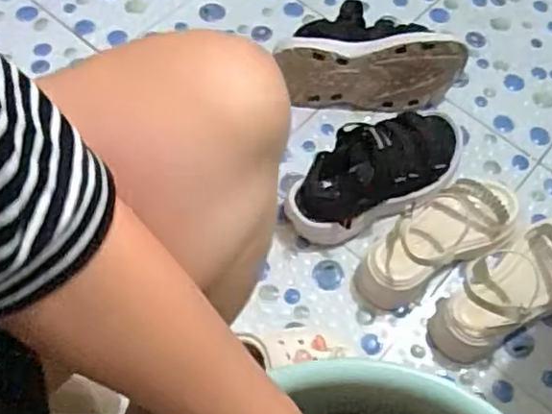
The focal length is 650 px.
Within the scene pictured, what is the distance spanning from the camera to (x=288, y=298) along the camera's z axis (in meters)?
0.82

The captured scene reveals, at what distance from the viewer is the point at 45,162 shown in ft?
0.92

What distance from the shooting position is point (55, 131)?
0.946 ft

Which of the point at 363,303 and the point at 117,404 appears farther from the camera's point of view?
the point at 363,303

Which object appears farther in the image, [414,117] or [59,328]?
[414,117]

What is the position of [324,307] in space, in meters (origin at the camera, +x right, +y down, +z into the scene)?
(0.062, 0.126, 0.809)

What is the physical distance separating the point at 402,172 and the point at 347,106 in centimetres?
16.6

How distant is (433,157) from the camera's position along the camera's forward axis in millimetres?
850

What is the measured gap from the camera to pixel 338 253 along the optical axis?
846mm

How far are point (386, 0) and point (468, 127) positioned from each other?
292 mm

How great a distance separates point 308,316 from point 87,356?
50.6cm

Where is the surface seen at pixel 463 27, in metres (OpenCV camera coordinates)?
(0.312, -0.299, 1.046)

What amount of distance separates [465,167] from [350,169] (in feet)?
0.57

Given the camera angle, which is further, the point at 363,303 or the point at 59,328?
the point at 363,303

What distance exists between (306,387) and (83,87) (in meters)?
0.27

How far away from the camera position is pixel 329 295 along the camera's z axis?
0.82 meters

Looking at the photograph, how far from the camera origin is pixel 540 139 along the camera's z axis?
948 millimetres

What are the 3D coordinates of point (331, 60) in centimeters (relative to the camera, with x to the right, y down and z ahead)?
(8.0, -20.6, 90.4)

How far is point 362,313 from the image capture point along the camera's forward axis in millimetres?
814

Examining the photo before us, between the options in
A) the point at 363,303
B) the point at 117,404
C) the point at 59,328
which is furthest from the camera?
the point at 363,303

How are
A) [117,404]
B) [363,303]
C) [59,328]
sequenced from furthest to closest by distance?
[363,303], [117,404], [59,328]

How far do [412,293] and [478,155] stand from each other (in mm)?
253

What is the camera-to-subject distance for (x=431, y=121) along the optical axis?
0.89 meters
